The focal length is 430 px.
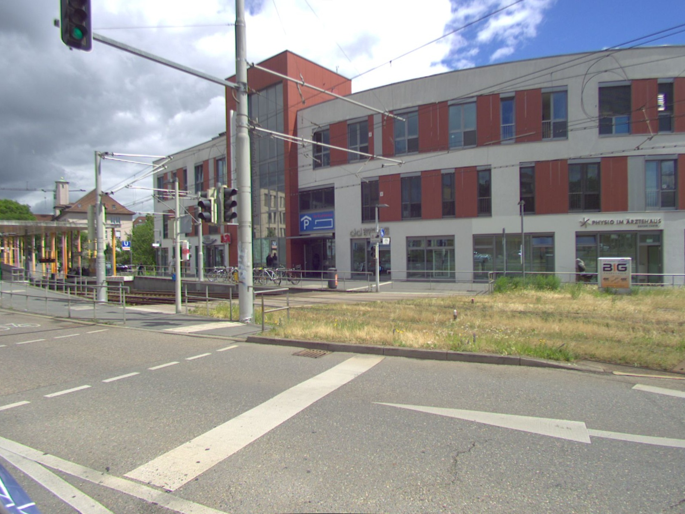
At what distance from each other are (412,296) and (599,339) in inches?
404

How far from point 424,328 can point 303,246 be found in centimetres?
2353

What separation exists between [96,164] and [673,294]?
22419 mm

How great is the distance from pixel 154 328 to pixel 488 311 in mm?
8896

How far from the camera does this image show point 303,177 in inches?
1239

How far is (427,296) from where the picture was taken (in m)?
17.7

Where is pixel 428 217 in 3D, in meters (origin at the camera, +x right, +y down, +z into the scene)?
(5.22, -2.36, 26.25)

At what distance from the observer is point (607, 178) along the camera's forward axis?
23.5 metres

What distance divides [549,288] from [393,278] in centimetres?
1042

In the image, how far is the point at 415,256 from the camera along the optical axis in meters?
58.0

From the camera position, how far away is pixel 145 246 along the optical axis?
6594 centimetres

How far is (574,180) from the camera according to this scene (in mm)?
23883

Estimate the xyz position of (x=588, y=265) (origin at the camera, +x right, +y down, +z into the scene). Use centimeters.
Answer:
(1298, 45, 2296)

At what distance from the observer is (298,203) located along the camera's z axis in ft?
104

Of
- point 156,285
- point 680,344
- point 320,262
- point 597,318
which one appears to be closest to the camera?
point 680,344

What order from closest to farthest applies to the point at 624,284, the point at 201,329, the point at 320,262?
the point at 201,329
the point at 624,284
the point at 320,262

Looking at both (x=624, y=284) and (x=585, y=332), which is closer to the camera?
(x=585, y=332)

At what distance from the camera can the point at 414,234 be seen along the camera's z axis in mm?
26657

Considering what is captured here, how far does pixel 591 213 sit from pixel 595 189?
4.22ft

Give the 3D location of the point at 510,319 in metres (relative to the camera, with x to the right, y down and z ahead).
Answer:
(3.96, 1.42, 10.18)

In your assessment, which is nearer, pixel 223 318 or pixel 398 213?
pixel 223 318

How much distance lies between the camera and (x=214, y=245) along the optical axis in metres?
39.2

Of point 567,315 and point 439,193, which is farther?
point 439,193
